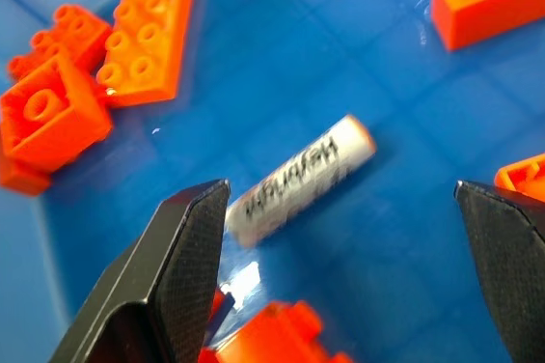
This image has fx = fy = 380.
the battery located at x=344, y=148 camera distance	11.0 cm.
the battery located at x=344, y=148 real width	1.4 cm.
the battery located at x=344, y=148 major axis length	5.0 cm.
